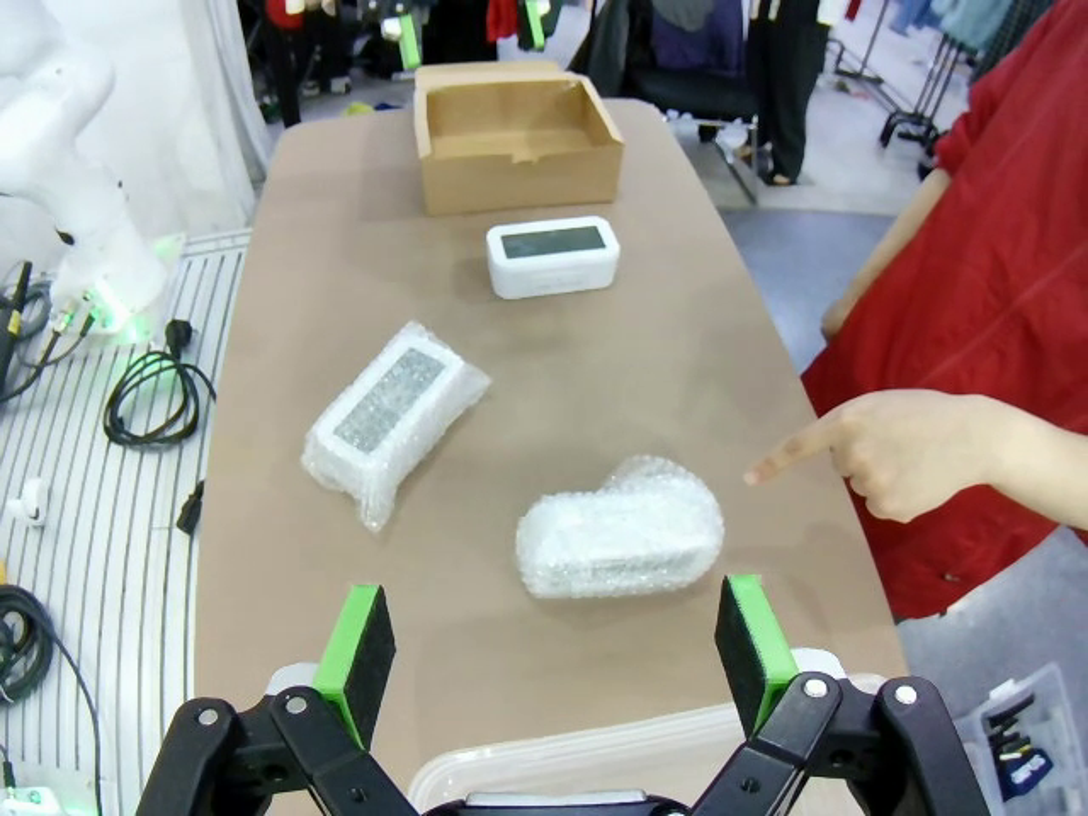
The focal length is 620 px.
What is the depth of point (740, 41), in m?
2.066
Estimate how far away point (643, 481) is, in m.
0.454
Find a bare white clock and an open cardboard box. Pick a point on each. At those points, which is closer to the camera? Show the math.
Bare white clock: pixel (553, 255), depth ≈ 62.7 cm
Open cardboard box: pixel (514, 135), depth ≈ 82.7 cm
Comparison: 62.7 < 82.7
Closer: bare white clock
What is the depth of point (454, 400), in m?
0.534
